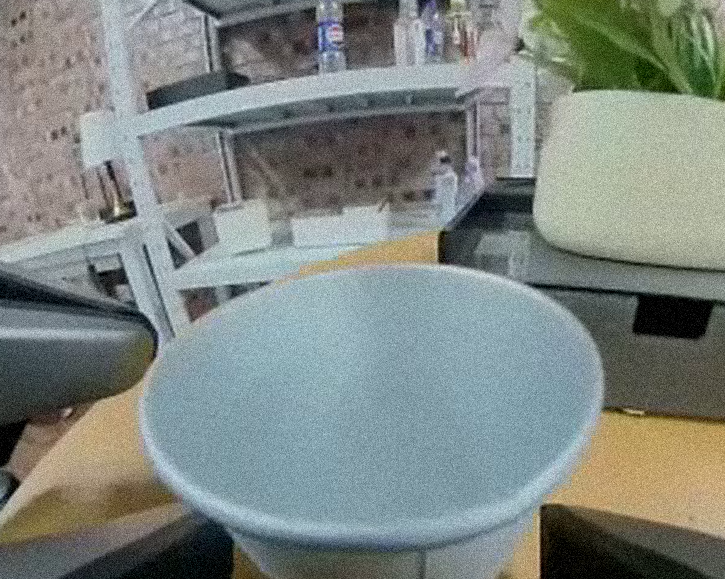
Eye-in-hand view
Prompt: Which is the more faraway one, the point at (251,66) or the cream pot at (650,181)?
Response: the point at (251,66)

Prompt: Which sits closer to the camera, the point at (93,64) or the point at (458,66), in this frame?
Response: the point at (458,66)

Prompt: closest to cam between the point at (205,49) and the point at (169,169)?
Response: the point at (205,49)

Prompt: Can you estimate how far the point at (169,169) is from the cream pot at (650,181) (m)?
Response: 1.69m

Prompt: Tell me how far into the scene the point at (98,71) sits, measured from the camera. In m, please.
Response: 1.30m

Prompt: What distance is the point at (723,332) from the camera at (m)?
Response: 0.11m

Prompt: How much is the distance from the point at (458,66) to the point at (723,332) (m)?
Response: 0.77m

